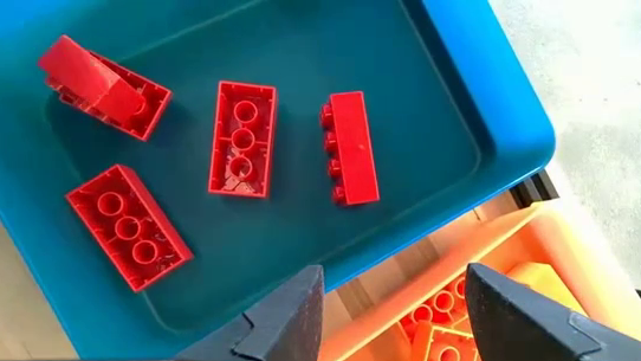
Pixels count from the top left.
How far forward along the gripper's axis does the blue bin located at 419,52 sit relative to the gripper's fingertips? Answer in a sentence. Moving straight along its axis, the tool tip reaches the level of the blue bin located at 419,52 after 19.7 centimeters.
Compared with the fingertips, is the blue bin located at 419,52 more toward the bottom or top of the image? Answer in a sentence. The blue bin located at 419,52 is closer to the top edge than the fingertips.
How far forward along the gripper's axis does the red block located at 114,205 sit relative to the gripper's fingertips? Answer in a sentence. Moving straight along its axis, the tool tip reaches the level of the red block located at 114,205 after 10.7 centimeters.
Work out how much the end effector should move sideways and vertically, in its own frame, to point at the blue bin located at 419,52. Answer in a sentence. In the gripper's own frame, pointing the fingers straight at the blue bin located at 419,52 calls for a shift of 3.0 centimeters to the right and 6.8 centimeters up.
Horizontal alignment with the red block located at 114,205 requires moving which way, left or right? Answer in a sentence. To grasp the red block located at 114,205, the jaws have to slide left.
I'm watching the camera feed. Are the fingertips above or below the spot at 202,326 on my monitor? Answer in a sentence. In the photo, the fingertips are above the spot at 202,326.
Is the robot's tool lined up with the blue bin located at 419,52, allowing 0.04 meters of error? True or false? False
